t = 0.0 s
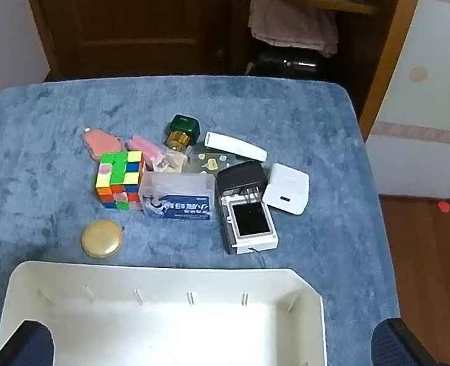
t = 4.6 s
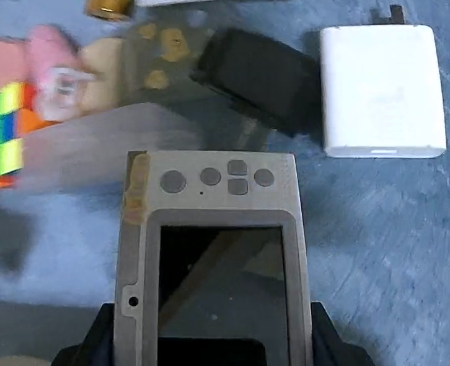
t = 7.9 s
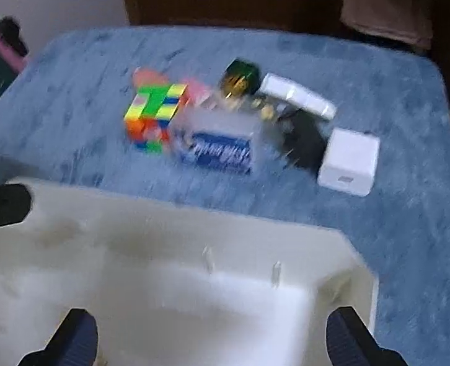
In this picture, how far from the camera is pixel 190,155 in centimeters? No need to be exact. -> 39
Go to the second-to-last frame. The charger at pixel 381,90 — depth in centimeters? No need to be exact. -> 13
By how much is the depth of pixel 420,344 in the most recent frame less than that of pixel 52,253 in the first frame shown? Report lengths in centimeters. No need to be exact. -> 18
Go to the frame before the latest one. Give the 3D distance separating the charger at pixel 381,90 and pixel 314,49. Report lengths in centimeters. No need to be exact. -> 5
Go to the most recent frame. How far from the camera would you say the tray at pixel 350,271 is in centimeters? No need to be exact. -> 26
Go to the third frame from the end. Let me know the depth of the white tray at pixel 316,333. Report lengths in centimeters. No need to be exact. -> 32
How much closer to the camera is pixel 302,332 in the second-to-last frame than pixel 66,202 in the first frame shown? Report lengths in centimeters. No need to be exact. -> 40
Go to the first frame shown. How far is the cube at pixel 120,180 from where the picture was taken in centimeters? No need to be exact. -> 45
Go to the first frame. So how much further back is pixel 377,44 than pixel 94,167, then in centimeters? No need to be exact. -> 30
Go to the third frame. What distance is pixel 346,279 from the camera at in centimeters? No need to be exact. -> 27
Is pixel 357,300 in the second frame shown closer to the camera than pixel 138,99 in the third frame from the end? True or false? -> True.
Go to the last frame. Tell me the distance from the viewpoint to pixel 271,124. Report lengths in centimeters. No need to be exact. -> 39
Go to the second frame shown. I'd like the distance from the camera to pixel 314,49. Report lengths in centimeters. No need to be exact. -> 17
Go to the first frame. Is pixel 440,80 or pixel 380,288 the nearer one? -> pixel 380,288
